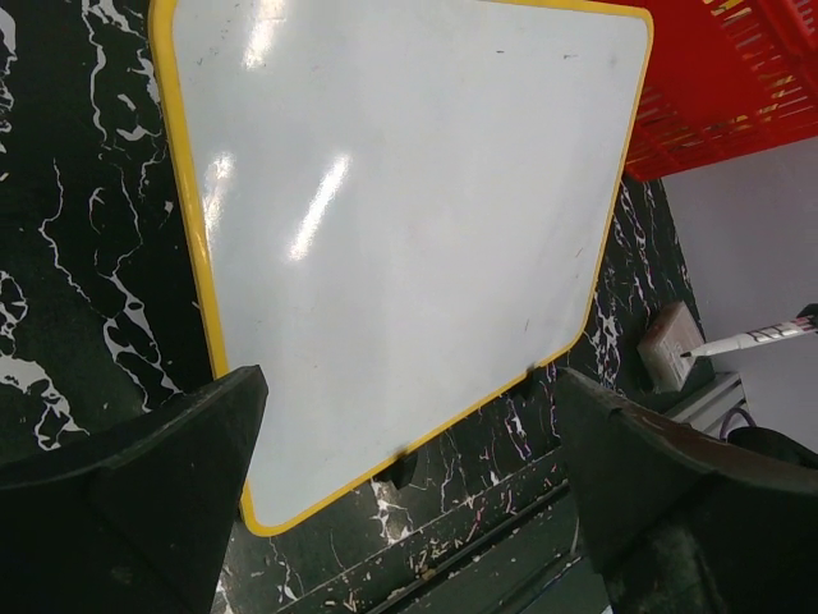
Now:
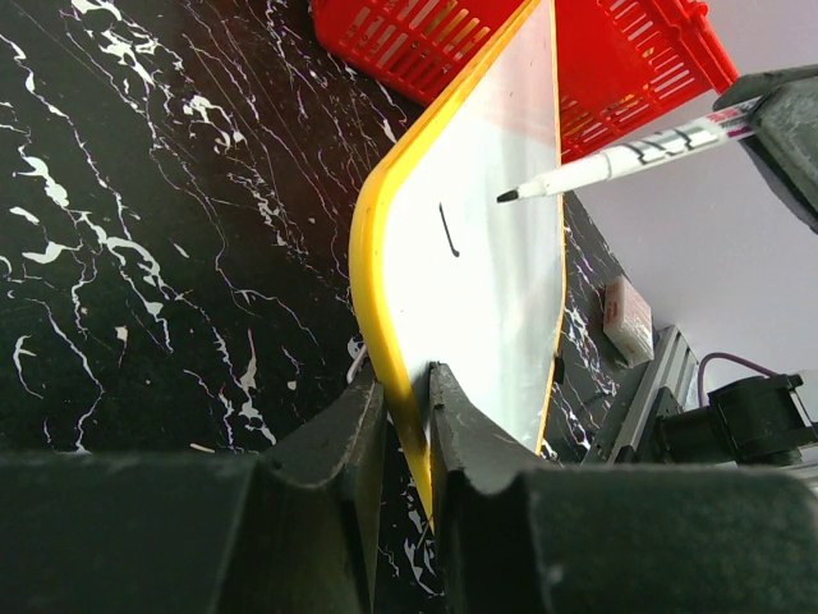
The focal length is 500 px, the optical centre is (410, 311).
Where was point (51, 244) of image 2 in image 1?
[139, 128]
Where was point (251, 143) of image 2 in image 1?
hidden
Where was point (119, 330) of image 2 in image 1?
[167, 204]
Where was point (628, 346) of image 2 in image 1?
[657, 370]
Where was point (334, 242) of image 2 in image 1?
hidden
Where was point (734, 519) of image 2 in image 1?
on the gripper
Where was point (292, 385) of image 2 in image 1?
hidden
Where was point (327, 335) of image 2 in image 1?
hidden
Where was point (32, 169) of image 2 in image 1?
[142, 68]
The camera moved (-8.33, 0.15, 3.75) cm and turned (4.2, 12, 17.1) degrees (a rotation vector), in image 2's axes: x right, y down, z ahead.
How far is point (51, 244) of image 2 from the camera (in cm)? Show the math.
Same point in image 1: (139, 128)
Lens distortion: small
Without the rotation = (139, 128) rotated by (-4.2, -12, -17.1) degrees = (-53, 258)
Shift in x = -53 - 51 = -104 px
Pixels from centre = -53 - 410 = -463 px
Depth = (focal length * move right - pixels from centre * move ahead) / shift = (500 * (-8.33) - (-463) * 3.75) / (-104) = (-4165 - (-1736.25)) / (-104) = -2428.75 / (-104) = 23.4 cm
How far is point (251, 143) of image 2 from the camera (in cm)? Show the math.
Same point in image 1: hidden, so can't triangulate
Estimated depth ≈ 34.1 cm
